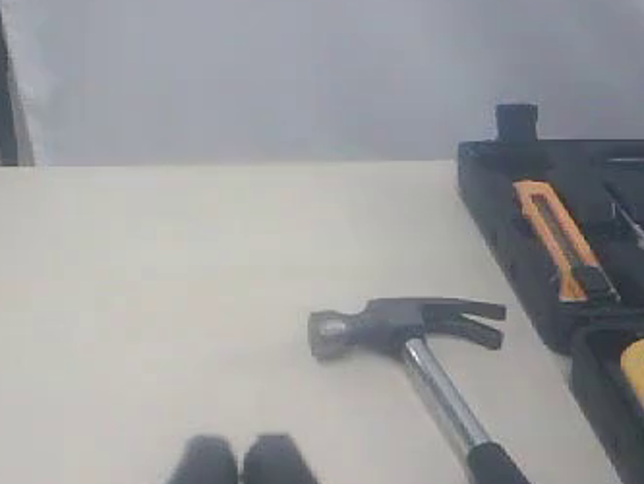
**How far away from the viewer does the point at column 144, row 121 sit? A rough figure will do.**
826 mm

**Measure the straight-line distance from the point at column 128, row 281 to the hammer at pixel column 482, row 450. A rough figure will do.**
227 mm

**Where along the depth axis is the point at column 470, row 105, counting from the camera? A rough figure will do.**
825 mm

